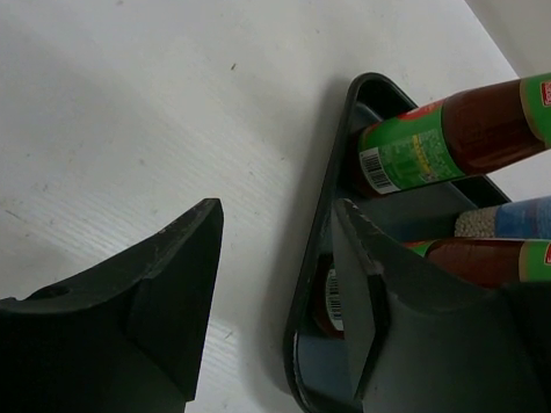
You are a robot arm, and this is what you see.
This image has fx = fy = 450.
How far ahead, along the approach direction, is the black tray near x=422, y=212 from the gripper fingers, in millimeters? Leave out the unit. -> 125
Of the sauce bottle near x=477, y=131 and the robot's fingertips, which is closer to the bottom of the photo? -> the robot's fingertips
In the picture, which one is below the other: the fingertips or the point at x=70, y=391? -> the point at x=70, y=391
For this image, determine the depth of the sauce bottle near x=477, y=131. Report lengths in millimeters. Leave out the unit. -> 255
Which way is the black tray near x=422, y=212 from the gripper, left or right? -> right
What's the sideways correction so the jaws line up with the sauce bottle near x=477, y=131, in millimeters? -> 111 to the right
